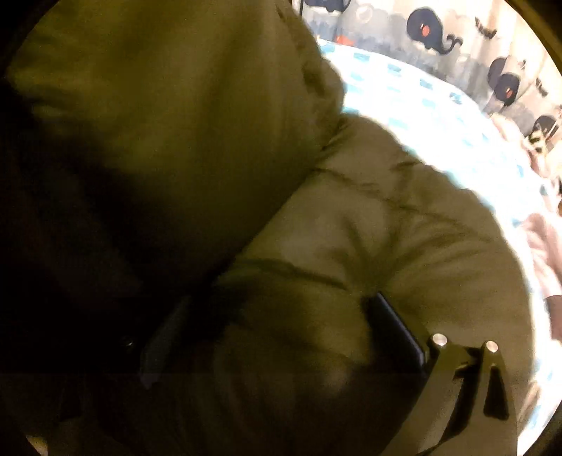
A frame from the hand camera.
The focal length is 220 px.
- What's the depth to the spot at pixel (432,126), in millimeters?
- Approximately 363 mm
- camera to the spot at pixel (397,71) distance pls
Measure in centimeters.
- Approximately 45.4 cm
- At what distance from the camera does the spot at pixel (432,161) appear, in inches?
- Approximately 11.6 in
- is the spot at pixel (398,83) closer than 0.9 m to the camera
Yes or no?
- Yes
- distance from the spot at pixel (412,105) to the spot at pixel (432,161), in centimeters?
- Approximately 22.9 cm
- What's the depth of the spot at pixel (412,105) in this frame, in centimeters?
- Approximately 39.8 cm
